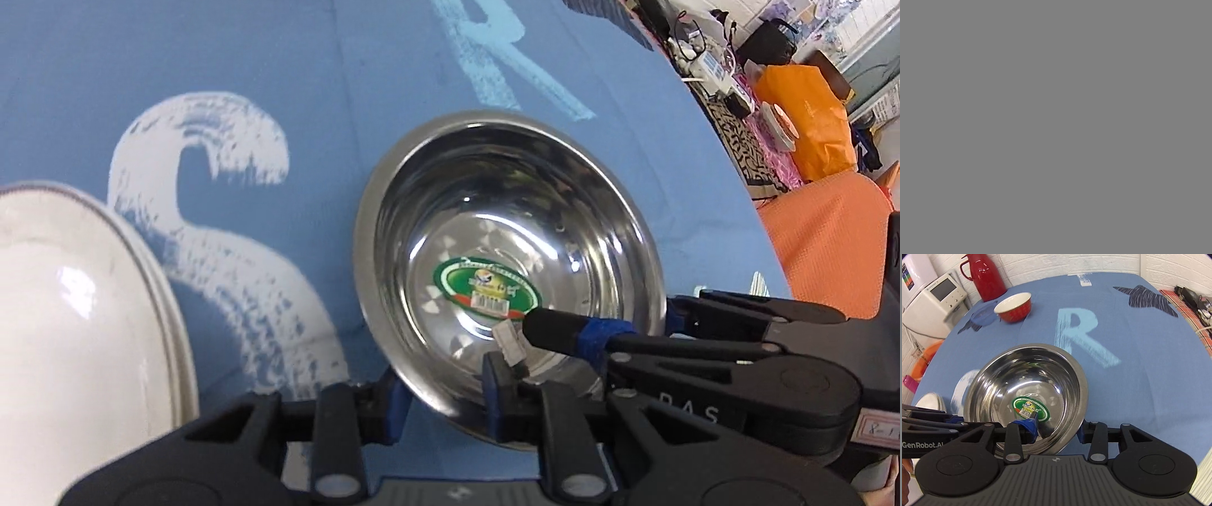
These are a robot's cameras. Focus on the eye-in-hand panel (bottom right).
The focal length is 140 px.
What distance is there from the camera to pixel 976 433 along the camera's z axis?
0.07 meters

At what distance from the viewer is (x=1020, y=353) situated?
16.5 centimetres

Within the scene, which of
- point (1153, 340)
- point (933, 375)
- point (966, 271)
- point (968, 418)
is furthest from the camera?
point (966, 271)

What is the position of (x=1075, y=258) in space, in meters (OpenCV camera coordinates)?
(0.086, -0.564, 0.494)

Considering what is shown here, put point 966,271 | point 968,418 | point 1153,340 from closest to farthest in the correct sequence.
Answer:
point 968,418 → point 1153,340 → point 966,271

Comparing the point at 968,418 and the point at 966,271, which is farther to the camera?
the point at 966,271

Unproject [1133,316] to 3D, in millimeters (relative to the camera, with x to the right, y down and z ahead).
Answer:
(186, -154, 290)

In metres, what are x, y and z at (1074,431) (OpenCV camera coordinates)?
(0.013, 0.039, 0.105)

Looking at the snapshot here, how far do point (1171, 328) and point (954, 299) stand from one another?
0.93 m

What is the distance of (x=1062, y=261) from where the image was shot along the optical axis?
0.51m

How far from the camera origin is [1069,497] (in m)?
0.03

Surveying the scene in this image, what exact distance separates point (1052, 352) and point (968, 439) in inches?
4.61

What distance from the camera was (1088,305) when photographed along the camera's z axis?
350 mm

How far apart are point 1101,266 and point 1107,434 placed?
740mm

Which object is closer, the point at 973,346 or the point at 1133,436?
the point at 1133,436

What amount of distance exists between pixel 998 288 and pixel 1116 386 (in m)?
0.68

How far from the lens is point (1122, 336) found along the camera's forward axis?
0.26 meters

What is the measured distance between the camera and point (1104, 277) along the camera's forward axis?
0.47m

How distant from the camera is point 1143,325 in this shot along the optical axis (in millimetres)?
267

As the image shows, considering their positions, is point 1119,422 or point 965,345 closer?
point 1119,422

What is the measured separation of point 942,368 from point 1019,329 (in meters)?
0.28

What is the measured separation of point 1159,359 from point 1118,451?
18.0 cm

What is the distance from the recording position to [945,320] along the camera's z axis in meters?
0.55
